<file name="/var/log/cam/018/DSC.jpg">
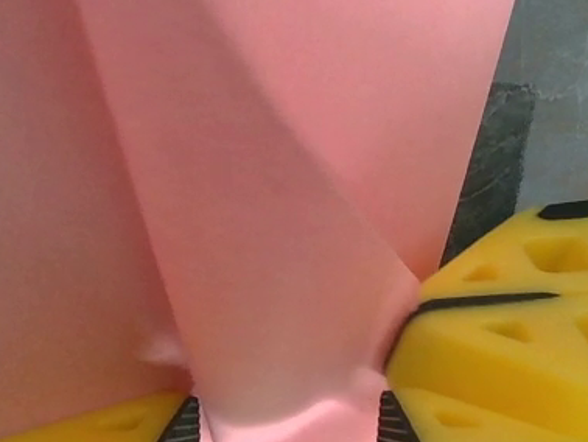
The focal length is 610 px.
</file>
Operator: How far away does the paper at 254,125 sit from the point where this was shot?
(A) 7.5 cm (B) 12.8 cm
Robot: (A) 7.5 cm
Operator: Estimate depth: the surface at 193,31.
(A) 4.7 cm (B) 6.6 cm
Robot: (B) 6.6 cm
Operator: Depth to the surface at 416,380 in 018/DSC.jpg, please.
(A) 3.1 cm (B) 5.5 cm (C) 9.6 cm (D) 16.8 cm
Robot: (C) 9.6 cm
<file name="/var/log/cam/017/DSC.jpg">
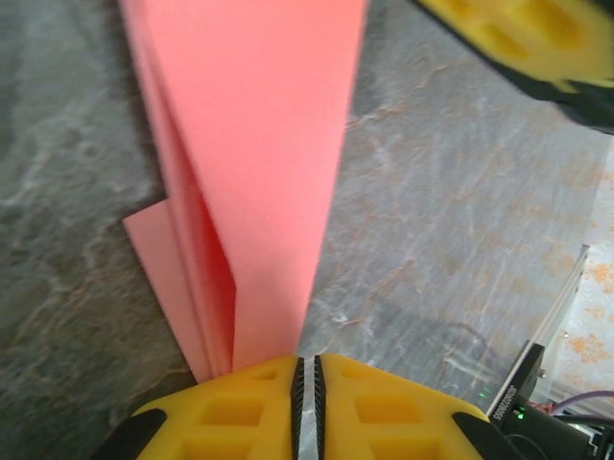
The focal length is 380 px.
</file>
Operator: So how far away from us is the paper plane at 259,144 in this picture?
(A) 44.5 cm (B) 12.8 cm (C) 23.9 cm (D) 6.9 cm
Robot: (D) 6.9 cm
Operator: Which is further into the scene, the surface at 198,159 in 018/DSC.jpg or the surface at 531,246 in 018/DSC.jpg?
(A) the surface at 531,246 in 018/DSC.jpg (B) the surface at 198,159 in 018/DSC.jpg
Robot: (A) the surface at 531,246 in 018/DSC.jpg
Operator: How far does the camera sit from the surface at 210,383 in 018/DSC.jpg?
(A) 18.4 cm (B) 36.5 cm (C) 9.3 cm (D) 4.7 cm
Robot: (C) 9.3 cm
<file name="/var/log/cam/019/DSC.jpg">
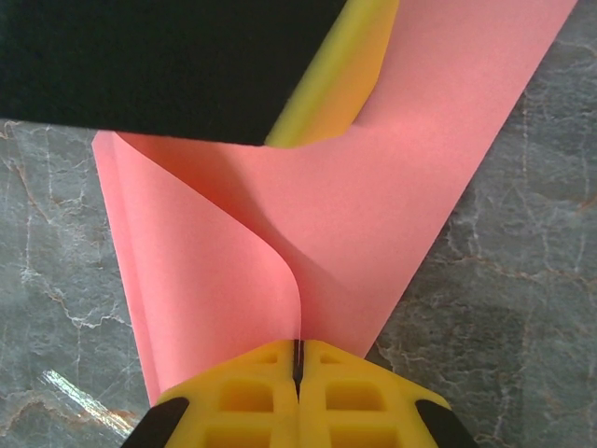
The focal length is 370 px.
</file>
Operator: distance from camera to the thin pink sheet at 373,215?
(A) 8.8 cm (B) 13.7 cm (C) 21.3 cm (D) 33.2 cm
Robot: (A) 8.8 cm
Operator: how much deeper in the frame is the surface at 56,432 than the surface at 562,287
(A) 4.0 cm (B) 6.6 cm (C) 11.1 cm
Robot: (A) 4.0 cm
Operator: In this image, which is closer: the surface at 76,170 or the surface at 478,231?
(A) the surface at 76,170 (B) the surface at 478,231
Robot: (B) the surface at 478,231
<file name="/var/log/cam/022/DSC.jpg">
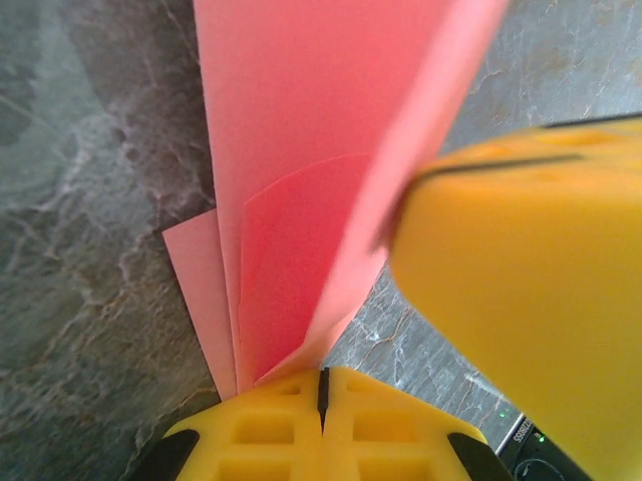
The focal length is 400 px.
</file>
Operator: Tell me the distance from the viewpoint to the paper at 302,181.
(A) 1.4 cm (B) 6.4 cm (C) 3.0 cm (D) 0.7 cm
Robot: (B) 6.4 cm
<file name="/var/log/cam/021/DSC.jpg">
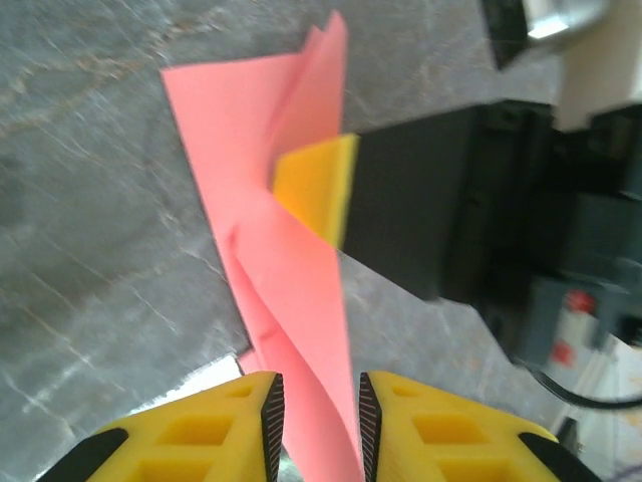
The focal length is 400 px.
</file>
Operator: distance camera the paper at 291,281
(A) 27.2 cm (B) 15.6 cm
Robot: (B) 15.6 cm
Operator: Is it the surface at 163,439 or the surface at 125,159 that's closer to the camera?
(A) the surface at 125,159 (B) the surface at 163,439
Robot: (B) the surface at 163,439
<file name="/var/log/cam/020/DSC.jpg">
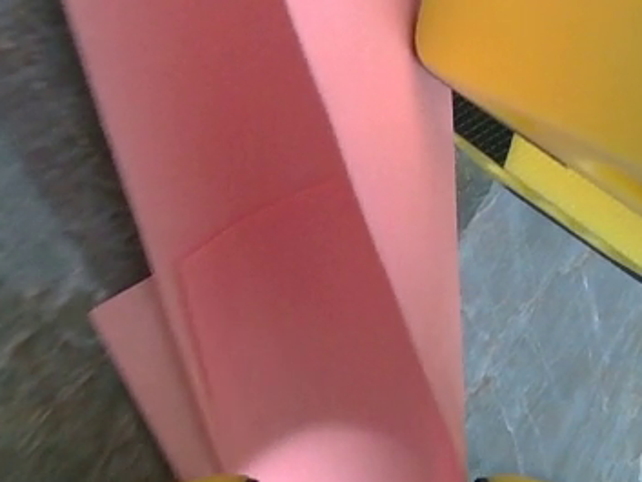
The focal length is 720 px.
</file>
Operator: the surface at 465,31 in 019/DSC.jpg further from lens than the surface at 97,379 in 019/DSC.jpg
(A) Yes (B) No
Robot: (B) No
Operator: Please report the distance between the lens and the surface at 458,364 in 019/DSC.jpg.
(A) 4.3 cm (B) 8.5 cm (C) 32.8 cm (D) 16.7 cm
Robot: (B) 8.5 cm
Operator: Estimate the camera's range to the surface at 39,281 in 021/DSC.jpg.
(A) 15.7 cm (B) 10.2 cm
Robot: (B) 10.2 cm
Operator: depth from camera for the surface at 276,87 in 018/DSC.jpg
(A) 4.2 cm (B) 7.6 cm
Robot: (B) 7.6 cm
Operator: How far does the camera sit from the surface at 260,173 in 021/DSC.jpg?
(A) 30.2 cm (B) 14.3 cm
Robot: (B) 14.3 cm
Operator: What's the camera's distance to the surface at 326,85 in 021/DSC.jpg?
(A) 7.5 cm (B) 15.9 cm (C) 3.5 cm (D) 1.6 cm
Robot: (B) 15.9 cm
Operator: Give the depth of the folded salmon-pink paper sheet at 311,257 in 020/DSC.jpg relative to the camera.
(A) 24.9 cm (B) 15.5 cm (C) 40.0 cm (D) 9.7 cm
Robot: (D) 9.7 cm
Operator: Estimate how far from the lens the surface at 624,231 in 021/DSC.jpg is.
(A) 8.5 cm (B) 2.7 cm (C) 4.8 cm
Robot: (A) 8.5 cm
